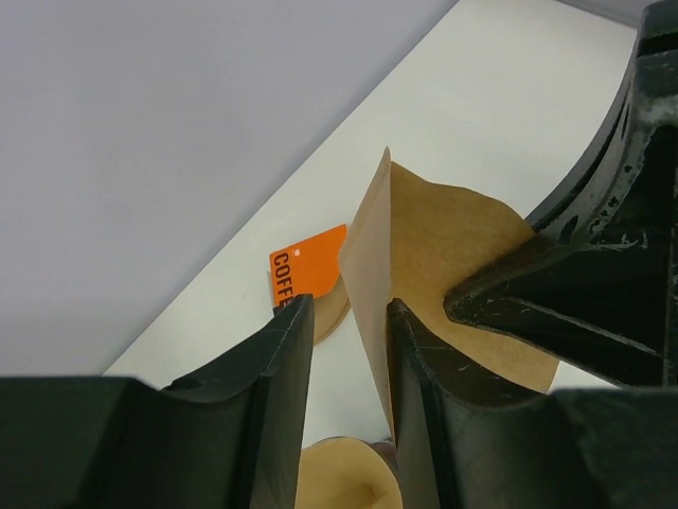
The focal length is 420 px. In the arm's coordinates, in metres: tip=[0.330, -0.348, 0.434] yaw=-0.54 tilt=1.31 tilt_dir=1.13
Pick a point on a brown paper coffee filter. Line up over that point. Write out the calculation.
Brown paper coffee filter: at (342, 474)
Where the gripper would land: (472, 399)
Gap right in the image: about -0.090 m
Gap up in the image: about -0.070 m
Image right, in the arm's axes = (cos(yaw), sin(yaw)) = (cos(-0.54), sin(-0.54)) = (0.858, -0.514)
Image up, in the arm's axes = (-sin(yaw), cos(yaw)) = (0.514, 0.858)
Move = gap right * image right + gap up * image up = -0.090 * (0.858, -0.514) + (-0.070) * (0.514, 0.858) = (-0.113, -0.014) m
Target = tip + move = (0.330, -0.348) + (-0.113, -0.014) = (0.217, -0.362) m
Length of the move = sqrt((-0.113)^2 + (-0.014)^2) = 0.114 m
Lined up already (within 0.02 m)? 0.114 >= 0.02, so no
